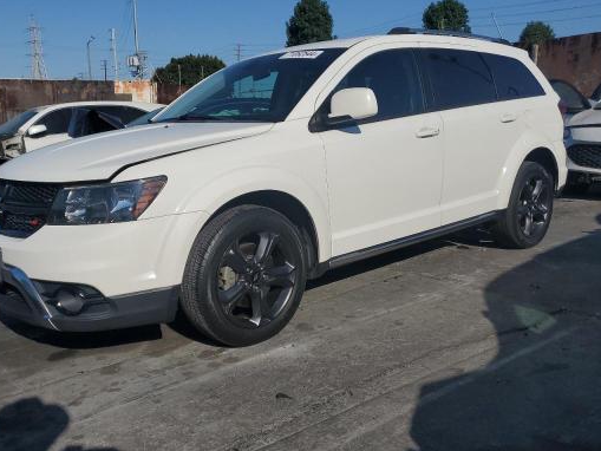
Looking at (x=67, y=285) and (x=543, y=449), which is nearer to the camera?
(x=543, y=449)

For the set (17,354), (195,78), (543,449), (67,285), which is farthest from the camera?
(195,78)

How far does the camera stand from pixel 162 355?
370 centimetres

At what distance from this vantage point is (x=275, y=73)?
14.8 ft

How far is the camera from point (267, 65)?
469cm

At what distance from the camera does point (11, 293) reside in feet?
11.7

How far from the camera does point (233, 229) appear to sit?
139 inches

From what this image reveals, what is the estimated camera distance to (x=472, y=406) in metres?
2.97

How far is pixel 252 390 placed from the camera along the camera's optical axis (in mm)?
3213

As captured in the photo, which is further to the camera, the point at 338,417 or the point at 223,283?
the point at 223,283

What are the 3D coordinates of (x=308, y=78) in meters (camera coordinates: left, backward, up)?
(-0.05, -4.23, 0.96)

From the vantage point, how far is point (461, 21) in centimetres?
6684

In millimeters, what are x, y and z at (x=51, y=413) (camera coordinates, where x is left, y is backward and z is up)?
(1191, -3033, -901)

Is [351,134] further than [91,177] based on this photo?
Yes

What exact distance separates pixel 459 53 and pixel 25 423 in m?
4.13

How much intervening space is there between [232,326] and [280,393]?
1.94 ft

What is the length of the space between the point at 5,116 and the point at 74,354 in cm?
1859

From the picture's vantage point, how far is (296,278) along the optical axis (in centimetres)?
391

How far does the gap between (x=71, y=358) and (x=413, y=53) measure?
3182mm

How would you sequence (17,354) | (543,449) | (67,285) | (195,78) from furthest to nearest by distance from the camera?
(195,78) > (17,354) > (67,285) > (543,449)

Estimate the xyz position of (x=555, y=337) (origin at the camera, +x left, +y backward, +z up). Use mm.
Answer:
(-1473, -3806, -645)

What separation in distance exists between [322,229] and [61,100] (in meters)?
19.1

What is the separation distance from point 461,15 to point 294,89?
226ft
